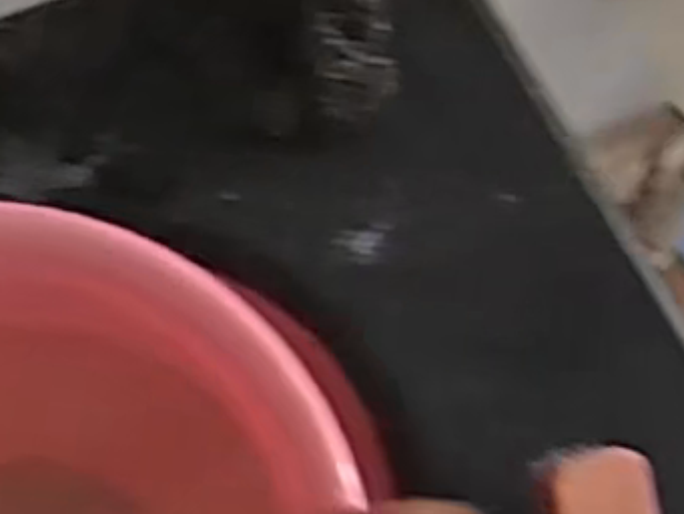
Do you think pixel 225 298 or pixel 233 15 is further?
pixel 233 15

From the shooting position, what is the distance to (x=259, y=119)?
0.615 meters

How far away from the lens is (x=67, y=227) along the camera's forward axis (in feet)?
1.885

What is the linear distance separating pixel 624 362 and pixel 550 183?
0.091 metres

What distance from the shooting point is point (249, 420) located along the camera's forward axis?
57.3cm

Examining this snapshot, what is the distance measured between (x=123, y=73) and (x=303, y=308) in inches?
5.99

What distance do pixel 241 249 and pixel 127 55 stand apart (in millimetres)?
118

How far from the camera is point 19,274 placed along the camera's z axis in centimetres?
58.3

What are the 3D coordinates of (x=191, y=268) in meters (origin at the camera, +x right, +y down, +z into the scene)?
(-0.069, 0.005, 0.571)

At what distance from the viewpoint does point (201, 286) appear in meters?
0.569

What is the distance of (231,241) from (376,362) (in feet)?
0.303

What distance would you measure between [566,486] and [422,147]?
19.3 centimetres

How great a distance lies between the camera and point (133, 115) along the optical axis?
617 mm

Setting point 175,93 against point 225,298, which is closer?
point 225,298

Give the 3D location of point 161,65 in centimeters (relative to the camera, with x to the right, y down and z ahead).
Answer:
(-9.1, -9.7, 62.8)

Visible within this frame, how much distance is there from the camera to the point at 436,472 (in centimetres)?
55.2

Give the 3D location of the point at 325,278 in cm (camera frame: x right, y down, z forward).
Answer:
(-0.8, 1.0, 59.3)

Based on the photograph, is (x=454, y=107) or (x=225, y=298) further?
(x=454, y=107)

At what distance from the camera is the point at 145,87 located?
62.3 centimetres

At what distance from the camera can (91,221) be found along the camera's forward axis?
0.571 metres

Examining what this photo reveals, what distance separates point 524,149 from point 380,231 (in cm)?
8.4
